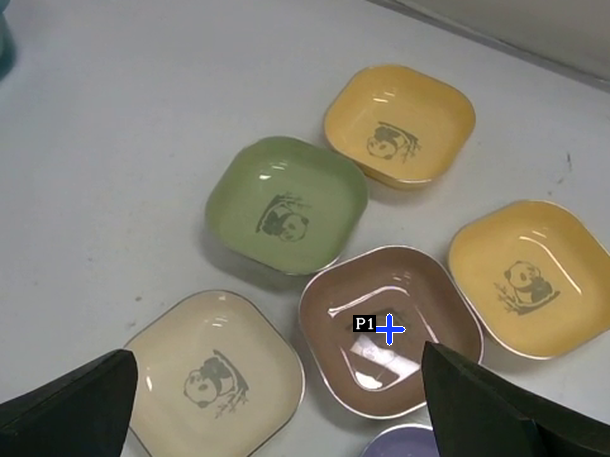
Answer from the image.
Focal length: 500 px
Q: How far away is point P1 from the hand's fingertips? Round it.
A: 32 centimetres
